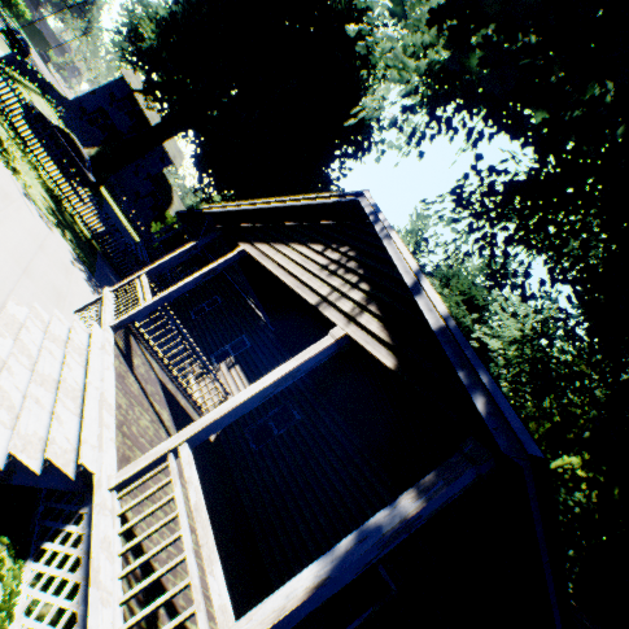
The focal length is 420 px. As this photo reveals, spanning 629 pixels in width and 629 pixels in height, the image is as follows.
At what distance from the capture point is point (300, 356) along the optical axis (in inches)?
216

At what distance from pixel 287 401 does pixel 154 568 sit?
7.68 m

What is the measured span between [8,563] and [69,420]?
67.8 inches

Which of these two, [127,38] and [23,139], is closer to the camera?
[23,139]

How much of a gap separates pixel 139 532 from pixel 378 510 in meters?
5.23

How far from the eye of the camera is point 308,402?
12.2m

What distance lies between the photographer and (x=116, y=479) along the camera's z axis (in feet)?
16.3

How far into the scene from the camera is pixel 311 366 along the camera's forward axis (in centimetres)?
547

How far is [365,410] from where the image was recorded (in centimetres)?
752

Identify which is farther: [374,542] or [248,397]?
[248,397]

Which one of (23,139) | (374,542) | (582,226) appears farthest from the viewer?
(23,139)

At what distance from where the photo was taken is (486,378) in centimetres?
325

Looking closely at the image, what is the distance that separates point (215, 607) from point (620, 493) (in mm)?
19079

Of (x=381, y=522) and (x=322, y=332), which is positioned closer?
(x=381, y=522)

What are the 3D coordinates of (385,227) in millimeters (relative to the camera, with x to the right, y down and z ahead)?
(1060, -1283, 6153)

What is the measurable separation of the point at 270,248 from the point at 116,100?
48254 millimetres

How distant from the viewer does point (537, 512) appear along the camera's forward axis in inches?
118

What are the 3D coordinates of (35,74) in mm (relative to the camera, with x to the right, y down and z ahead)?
(-22325, -19193, 33212)

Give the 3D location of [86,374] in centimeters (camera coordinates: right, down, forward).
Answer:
(-404, 106, 735)

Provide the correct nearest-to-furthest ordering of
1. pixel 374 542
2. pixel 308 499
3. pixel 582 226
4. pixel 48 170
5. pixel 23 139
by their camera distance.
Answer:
pixel 374 542 < pixel 308 499 < pixel 582 226 < pixel 23 139 < pixel 48 170

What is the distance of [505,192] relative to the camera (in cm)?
935

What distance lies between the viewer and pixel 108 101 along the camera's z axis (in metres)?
46.0

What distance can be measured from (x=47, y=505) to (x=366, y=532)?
14.0 feet
